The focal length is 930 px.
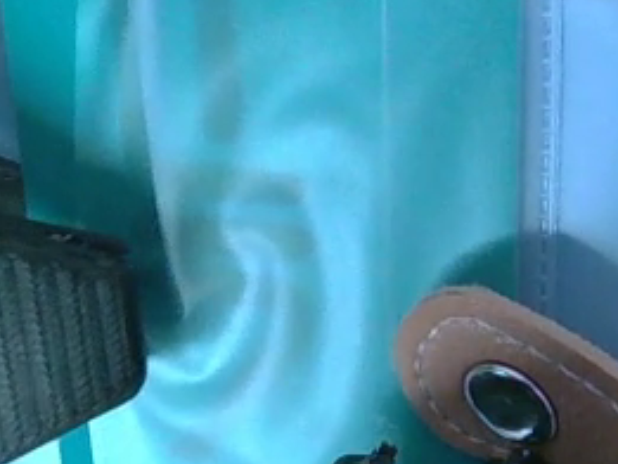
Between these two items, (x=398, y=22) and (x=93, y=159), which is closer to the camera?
(x=398, y=22)

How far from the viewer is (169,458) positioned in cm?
11.1

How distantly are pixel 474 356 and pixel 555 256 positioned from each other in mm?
12

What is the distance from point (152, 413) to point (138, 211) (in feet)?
0.078

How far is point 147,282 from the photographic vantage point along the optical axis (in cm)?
10.8

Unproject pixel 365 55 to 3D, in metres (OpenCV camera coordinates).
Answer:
(0.005, -0.016, 0.085)

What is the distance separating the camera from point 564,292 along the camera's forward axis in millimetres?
84

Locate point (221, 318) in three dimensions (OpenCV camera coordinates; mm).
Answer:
(-9, 9, 102)

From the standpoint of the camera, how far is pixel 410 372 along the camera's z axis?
3.53 inches

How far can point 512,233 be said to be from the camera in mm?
85

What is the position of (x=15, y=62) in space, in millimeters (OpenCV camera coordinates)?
(-32, -19, 106)

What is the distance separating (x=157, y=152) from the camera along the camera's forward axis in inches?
3.91

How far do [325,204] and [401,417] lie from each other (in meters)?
0.023

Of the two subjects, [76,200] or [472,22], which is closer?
[472,22]

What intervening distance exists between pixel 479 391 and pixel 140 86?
4.6 cm

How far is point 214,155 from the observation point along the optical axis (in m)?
0.096

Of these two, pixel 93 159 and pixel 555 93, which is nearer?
pixel 555 93

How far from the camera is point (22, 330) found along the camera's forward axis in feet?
0.317

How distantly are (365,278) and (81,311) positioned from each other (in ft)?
0.096

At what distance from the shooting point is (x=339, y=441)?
9.9 cm
